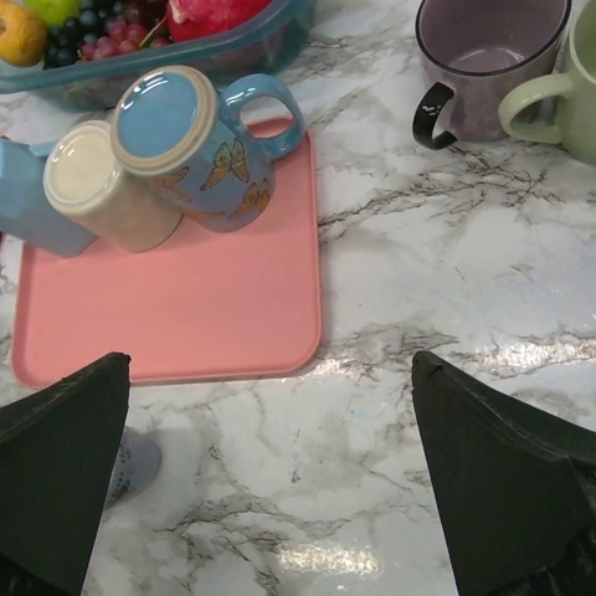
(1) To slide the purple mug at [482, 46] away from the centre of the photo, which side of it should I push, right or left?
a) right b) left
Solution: b
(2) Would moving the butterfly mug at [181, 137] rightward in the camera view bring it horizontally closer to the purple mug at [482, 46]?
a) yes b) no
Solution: a
